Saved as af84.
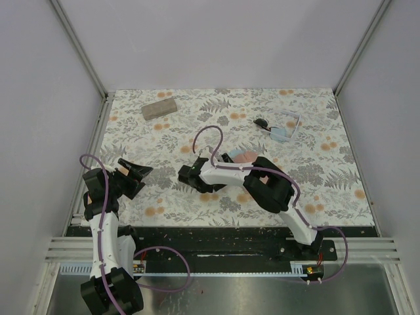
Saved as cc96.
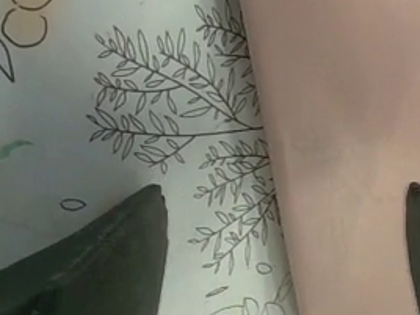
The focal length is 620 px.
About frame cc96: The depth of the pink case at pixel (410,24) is 14.3 centimeters.
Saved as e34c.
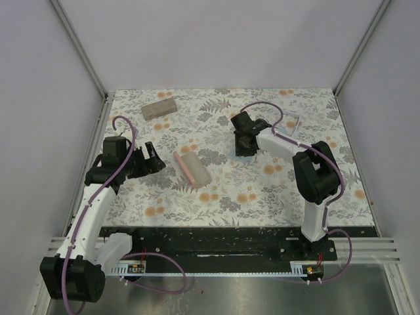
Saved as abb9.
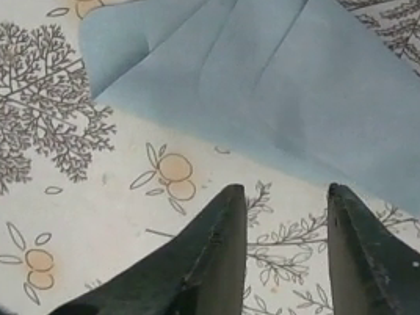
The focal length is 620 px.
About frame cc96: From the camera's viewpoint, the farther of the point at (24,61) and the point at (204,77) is the point at (204,77).
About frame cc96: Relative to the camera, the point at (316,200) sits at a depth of 17.0 centimeters.
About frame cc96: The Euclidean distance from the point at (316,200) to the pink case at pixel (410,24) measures 5.5 centimeters.
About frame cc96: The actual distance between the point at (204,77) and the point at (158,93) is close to 1.4 centimeters.
